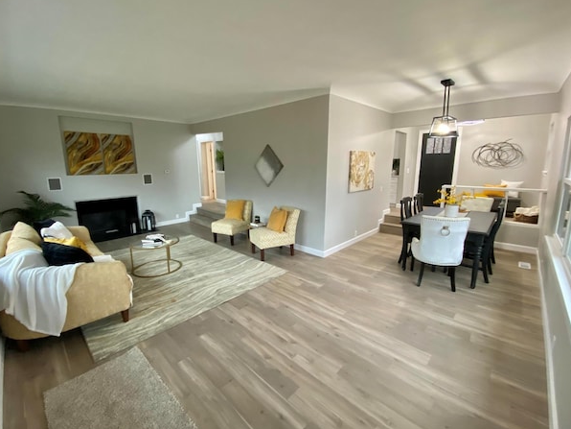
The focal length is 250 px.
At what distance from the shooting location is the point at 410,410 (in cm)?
169

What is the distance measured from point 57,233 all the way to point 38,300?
1.44 meters

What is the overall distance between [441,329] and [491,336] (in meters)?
0.42

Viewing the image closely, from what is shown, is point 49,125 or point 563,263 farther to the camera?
point 49,125

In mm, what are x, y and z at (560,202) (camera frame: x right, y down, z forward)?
(3288, -153, 3092)

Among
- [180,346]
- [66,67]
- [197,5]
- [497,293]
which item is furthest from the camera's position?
[497,293]

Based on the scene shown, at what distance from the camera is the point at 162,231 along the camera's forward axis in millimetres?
5904

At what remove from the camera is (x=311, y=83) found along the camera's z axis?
11.1 ft

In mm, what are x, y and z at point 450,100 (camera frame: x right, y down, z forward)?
(2810, -1948, 4324)

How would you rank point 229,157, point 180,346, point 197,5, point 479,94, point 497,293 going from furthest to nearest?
point 229,157
point 479,94
point 497,293
point 180,346
point 197,5

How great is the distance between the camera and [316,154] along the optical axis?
4.07 m

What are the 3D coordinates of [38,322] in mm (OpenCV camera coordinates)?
(-2057, 900, 2049)

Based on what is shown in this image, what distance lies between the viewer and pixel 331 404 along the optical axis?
5.65 feet

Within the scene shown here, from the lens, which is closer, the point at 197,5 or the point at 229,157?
the point at 197,5

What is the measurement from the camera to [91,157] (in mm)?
5094

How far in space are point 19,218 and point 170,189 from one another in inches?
111

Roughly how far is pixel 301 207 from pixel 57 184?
4.72 m

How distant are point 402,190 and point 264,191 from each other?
14.3 ft

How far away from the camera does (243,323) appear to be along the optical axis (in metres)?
2.56

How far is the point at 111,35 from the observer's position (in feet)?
6.58

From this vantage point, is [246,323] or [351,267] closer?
[246,323]

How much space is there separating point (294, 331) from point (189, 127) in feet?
19.5

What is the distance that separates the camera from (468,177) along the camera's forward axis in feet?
23.1
